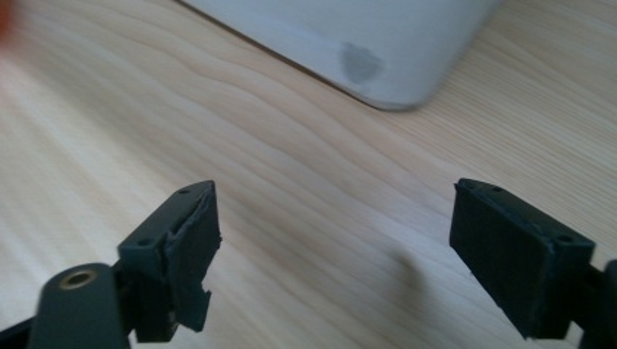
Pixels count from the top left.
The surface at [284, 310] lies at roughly 111 mm from the camera.
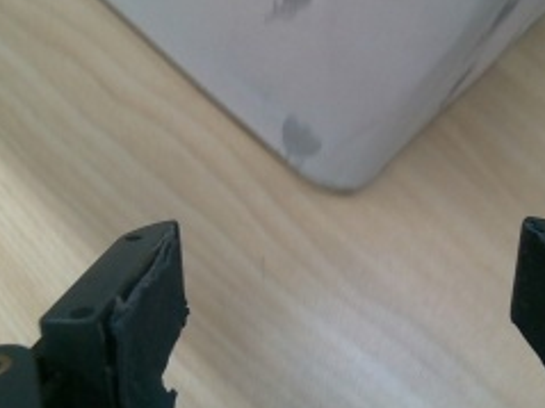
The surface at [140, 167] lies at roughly 205 mm from the camera.
